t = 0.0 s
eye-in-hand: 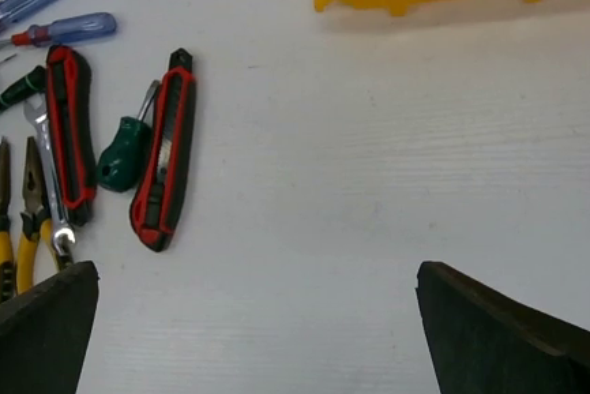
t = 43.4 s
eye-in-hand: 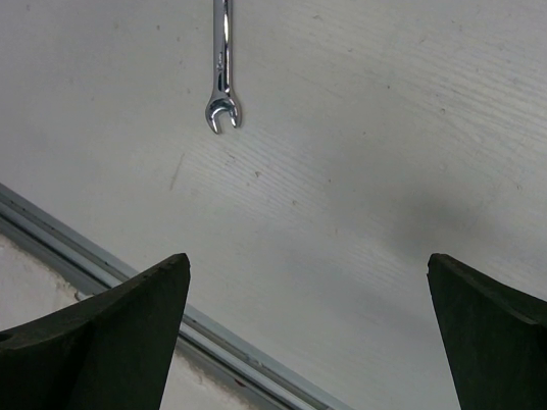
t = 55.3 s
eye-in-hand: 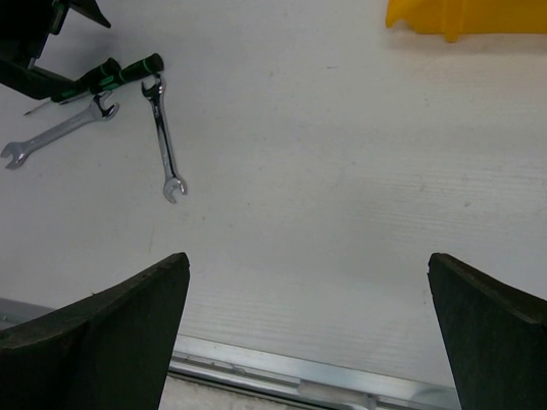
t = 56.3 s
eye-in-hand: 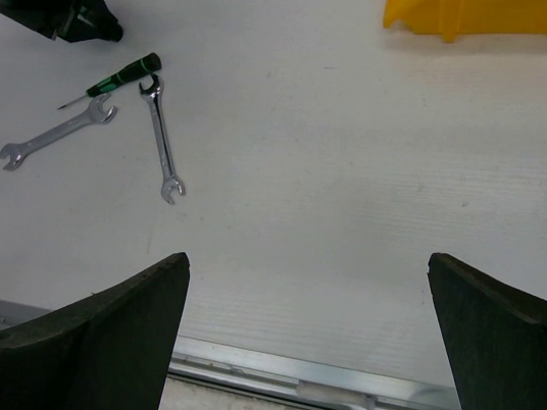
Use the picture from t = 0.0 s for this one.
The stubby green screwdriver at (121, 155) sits 11.5 in from the gripper's fingertips.
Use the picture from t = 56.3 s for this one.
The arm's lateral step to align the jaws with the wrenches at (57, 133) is 11.6 in left.
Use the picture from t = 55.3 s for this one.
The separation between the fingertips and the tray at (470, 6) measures 10.5 in.
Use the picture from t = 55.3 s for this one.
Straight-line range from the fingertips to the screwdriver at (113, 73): 16.0 in.
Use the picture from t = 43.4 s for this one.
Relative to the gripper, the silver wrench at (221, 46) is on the left.
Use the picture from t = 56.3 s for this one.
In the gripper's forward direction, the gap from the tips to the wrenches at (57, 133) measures 11.5 in.
